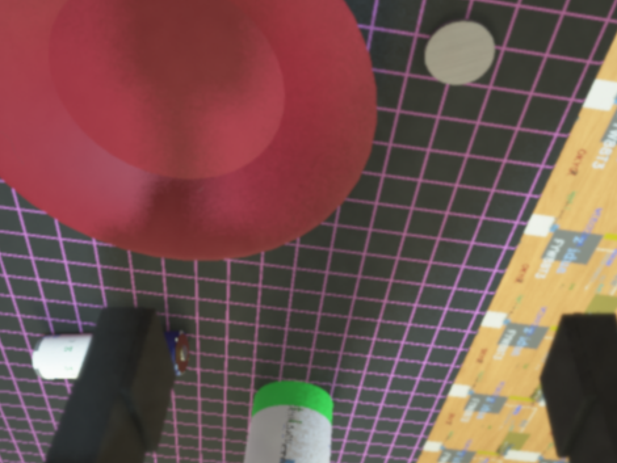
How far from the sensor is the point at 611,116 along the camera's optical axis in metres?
0.948

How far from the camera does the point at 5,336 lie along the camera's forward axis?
334mm

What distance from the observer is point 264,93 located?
22.1 centimetres

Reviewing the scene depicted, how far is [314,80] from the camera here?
0.208m

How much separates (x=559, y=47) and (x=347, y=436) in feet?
0.848

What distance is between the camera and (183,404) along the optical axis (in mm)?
368

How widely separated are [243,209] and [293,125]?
1.62 inches

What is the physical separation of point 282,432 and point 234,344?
0.050m

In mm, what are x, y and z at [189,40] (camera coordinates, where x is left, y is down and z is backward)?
(38, -61, -209)

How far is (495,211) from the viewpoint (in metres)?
0.253

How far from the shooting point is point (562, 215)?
1087mm

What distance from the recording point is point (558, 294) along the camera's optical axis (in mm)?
1222

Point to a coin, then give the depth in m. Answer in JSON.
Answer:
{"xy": [460, 51], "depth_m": 0.206}

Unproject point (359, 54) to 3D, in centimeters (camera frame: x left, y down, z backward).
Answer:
(-1.5, -5.3, -19.3)

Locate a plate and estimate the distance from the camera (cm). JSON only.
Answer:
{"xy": [155, 80], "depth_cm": 22.1}
